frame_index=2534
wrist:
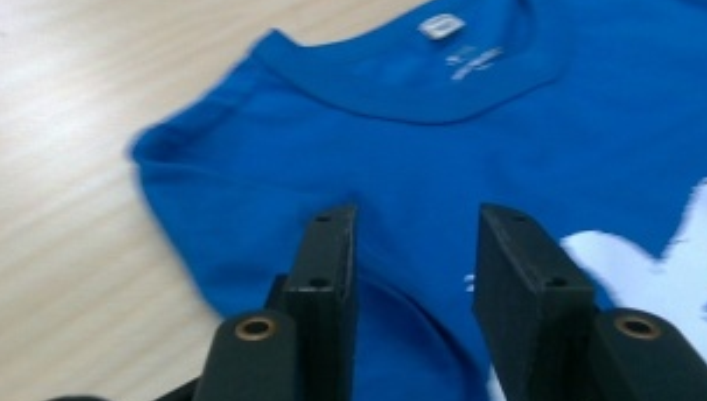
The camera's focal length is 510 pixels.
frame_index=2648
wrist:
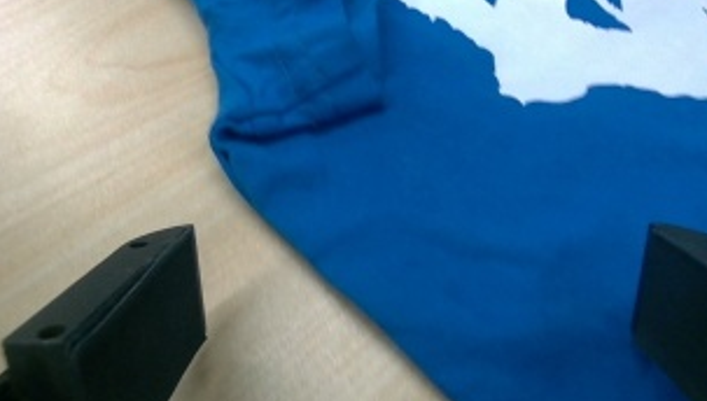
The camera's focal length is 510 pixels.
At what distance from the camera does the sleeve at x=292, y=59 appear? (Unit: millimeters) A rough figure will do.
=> It's roughly 128 mm from the lens.
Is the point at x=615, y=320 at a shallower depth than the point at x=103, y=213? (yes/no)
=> Yes
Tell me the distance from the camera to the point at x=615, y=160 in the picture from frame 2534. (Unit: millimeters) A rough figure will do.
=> Depth: 183 mm.
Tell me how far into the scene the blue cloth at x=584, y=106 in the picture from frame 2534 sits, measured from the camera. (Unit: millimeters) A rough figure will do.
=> Approximately 198 mm.
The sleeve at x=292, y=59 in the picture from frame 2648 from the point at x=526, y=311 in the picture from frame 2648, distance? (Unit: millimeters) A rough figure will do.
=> I'd say 81 mm.
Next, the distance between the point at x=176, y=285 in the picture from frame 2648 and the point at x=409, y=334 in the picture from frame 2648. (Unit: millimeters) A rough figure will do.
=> Around 46 mm.
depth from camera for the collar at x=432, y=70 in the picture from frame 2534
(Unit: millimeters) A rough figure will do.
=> Estimated at 211 mm.
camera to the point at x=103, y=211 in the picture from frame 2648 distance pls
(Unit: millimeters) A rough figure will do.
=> 121 mm from the camera.
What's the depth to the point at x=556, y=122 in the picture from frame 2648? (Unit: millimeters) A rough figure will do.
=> 126 mm.
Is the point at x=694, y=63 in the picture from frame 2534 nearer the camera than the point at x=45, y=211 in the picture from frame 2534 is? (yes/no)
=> No
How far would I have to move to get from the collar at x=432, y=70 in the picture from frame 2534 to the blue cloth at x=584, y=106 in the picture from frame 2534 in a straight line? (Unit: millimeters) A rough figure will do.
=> ~63 mm
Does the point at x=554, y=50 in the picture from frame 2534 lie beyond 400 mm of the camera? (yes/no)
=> No
